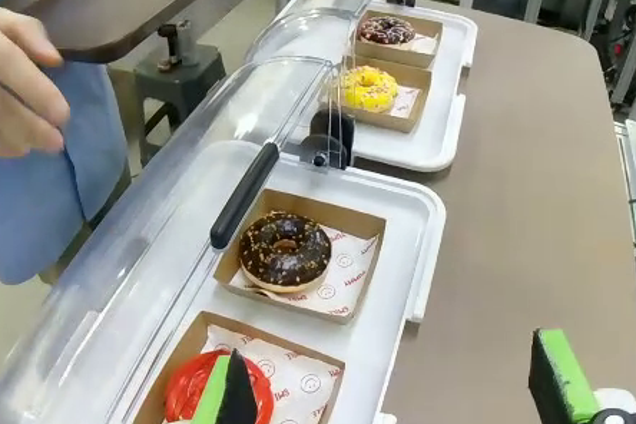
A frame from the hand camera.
Q1. After flipping this image so left swaps with right, is the brown cardboard tray seen at (x=191, y=344) on the right or left?
A1. Right

Q2. If you ran np.flipud on the photo, which side would the brown cardboard tray seen at (x=191, y=344) appear on, left or right?
A2. Left

